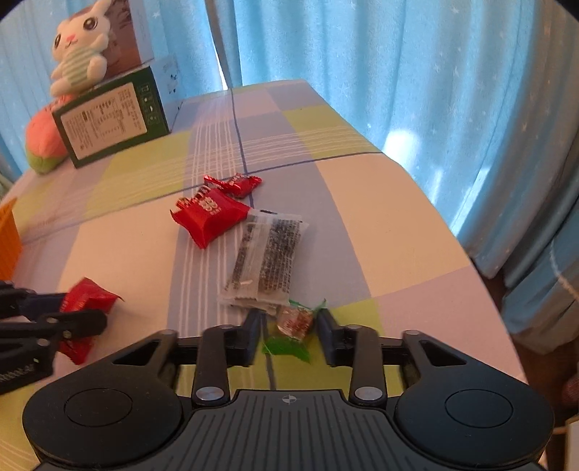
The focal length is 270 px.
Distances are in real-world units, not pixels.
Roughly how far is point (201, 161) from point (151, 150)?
118 millimetres

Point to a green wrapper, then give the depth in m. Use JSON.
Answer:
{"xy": [295, 320], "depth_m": 0.160}

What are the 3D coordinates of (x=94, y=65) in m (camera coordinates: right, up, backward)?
(-0.312, 0.300, -0.273)

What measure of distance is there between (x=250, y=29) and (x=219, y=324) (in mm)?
689

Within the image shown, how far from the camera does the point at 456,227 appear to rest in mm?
919

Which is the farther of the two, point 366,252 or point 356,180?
point 356,180

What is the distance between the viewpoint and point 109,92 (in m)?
0.30

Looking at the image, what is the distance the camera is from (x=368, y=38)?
47.7 centimetres

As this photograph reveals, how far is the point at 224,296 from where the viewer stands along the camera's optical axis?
18.0 centimetres

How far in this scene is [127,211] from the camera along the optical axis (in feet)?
0.89

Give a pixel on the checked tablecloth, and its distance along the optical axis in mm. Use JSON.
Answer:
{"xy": [362, 225], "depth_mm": 230}

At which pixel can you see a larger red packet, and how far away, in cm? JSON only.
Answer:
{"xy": [212, 215], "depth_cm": 21.7}

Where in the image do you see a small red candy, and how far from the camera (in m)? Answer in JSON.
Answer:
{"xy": [238, 183], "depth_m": 0.256}

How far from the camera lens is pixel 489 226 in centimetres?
91.7

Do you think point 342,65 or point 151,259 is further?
point 342,65

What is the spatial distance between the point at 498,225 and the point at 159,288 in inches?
47.44

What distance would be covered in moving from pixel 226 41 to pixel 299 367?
665 millimetres

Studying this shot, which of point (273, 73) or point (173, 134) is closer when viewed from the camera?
point (173, 134)

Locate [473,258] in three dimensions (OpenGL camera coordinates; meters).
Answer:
(0.872, -0.032, -1.065)

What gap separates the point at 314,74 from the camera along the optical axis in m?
0.58

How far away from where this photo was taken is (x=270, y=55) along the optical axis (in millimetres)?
569
